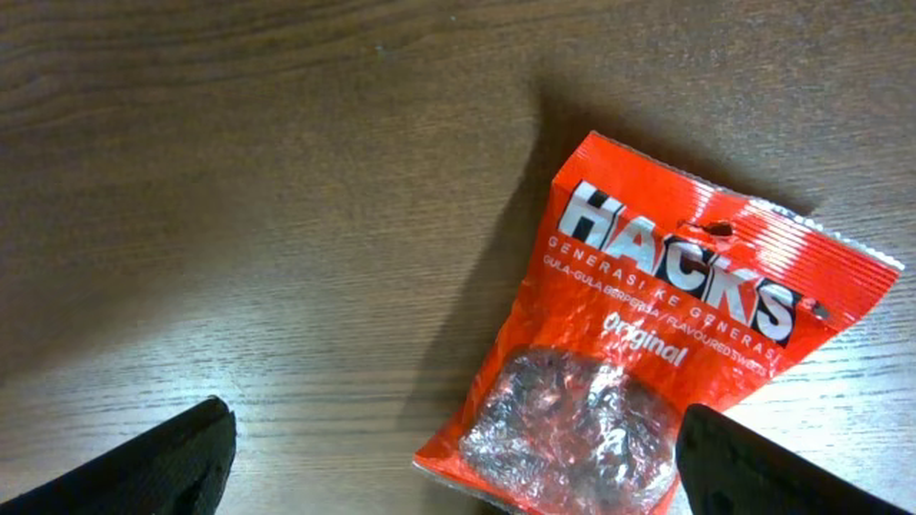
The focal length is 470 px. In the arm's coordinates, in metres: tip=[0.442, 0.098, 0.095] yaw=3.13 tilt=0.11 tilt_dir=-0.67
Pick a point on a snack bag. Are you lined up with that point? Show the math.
Snack bag: pixel (692, 286)
Going straight down, the gripper lands at: (477, 255)
Gap right in the image ~ 0.073 m
Gap up in the image ~ 0.002 m
Image right, in the arm's axes = (cos(yaw), sin(yaw)) = (cos(3.13), sin(3.13)) = (-1.000, 0.012)
Image up, in the arm's axes = (-sin(yaw), cos(yaw)) = (-0.012, -1.000)
Move = gap right * image right + gap up * image up = 0.073 * (-1.000, 0.012) + 0.002 * (-0.012, -1.000) = (-0.073, -0.001) m
Goal = tip + move = (0.442, 0.098) + (-0.073, -0.001) = (0.369, 0.097) m
Distance to move = sqrt((-0.073)**2 + (-0.001)**2) = 0.073 m
Lined up (within 0.02 m)? 0.073 >= 0.02, so no
